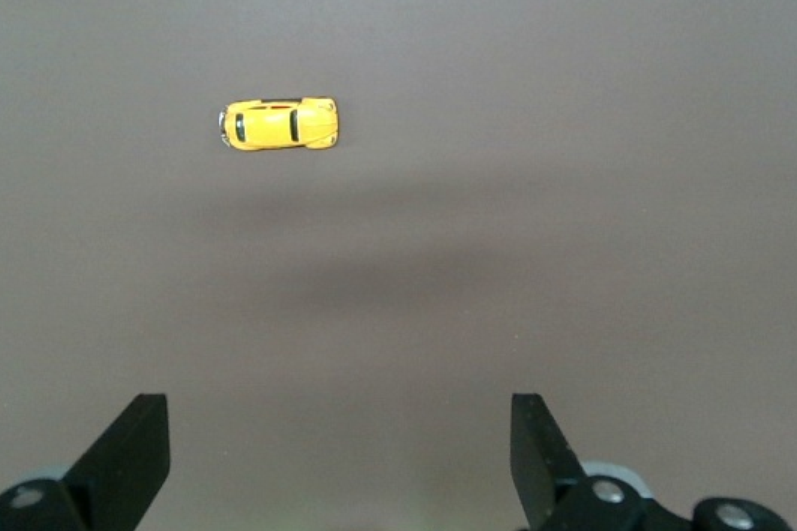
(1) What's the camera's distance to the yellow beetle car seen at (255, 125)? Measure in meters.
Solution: 0.524 m
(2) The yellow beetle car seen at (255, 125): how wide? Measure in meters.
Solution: 0.044 m
